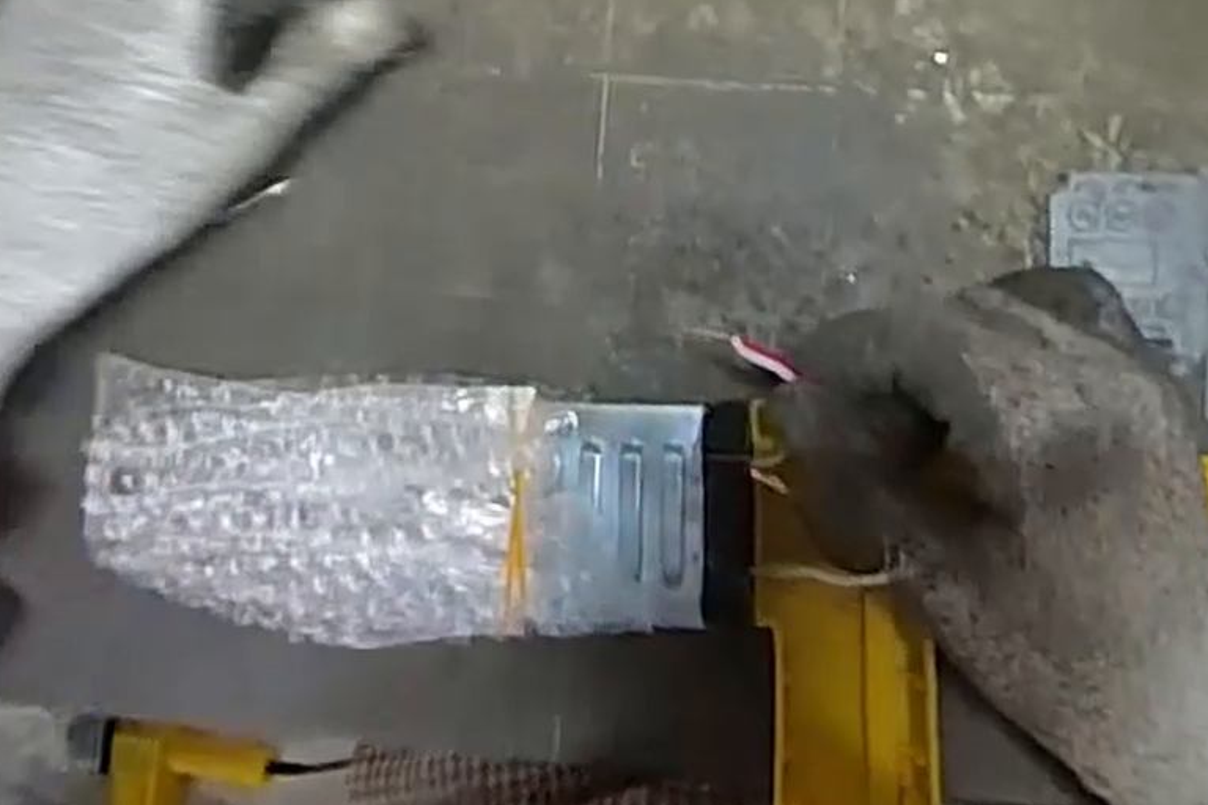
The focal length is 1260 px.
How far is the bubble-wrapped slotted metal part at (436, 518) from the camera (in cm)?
35.2
